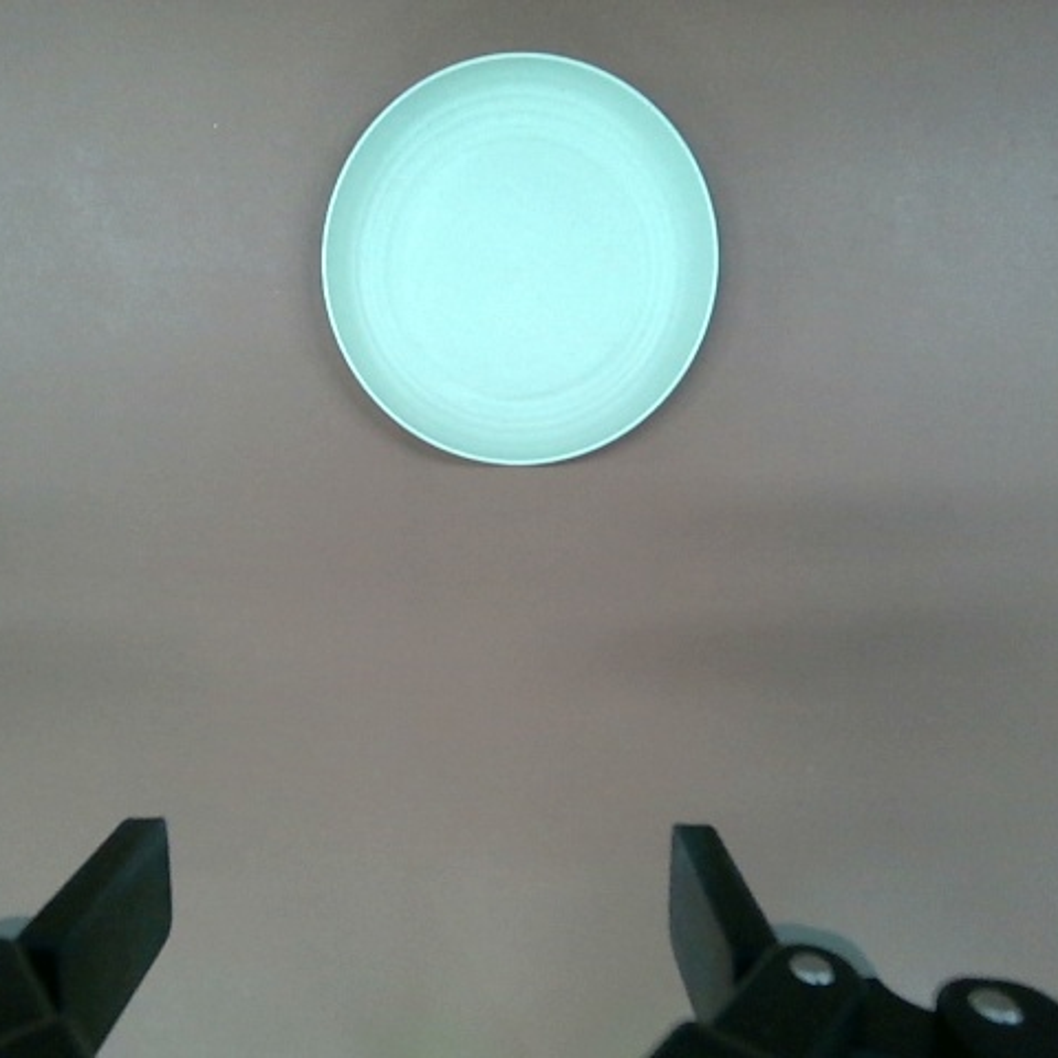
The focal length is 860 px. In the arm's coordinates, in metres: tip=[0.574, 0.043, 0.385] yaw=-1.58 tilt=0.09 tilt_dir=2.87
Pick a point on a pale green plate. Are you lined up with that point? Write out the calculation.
Pale green plate: at (521, 258)
Spot straight below the gripper: (474, 504)
Offset right in the picture ≈ 0.030 m
Offset up in the picture ≈ 0.148 m
Picture right, in the arm's axes = (cos(yaw), sin(yaw)) = (cos(-1.58), sin(-1.58)) = (-0.009, -1.000)
Picture up, in the arm's axes = (-sin(yaw), cos(yaw)) = (1.000, -0.009)
Move = offset right × picture right + offset up × picture up = 0.030 × (-0.009, -1.000) + 0.148 × (1.000, -0.009) = (0.148, -0.031) m
New position = tip + move = (0.574, 0.043) + (0.148, -0.031) = (0.722, 0.012) m
Length of the move = √(0.148² + (-0.031)²) = 0.151 m
Lined up (within 0.02 m)? 0.151 ≥ 0.02, so no
